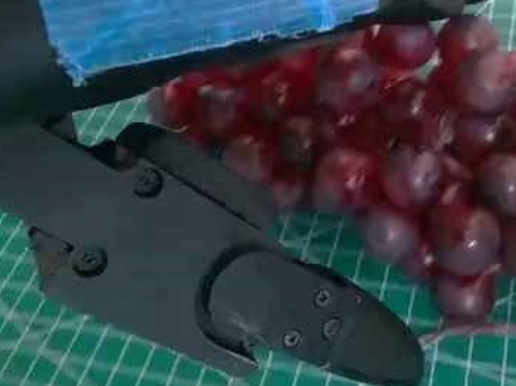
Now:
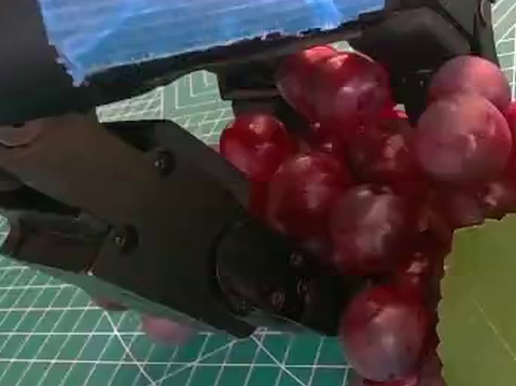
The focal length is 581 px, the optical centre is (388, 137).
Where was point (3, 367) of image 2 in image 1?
out of view
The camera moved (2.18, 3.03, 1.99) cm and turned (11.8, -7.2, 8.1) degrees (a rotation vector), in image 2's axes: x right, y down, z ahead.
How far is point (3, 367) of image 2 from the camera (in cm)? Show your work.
In image 1: out of view, so can't triangulate
Estimated depth ≈ 19.1 cm
